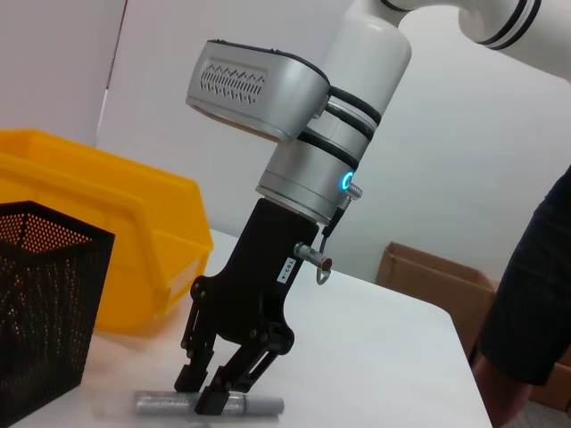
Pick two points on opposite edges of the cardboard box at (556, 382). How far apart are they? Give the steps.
True size ~ 21.1 cm
Edges: (549, 406), (563, 364)
Size in the image = sqrt((563 - 549)**2 + (406 - 364)**2) = 44 px
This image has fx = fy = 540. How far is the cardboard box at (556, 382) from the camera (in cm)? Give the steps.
Distance = focal length * true size / size in the image = 540 * 21.1 / 44 = 259.0 cm
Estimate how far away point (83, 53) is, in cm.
76.0
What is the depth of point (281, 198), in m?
0.354
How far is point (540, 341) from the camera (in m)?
1.150
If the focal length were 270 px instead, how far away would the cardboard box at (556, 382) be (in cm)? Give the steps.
Distance = focal length * true size / size in the image = 270 * 21.1 / 44 = 129.5 cm
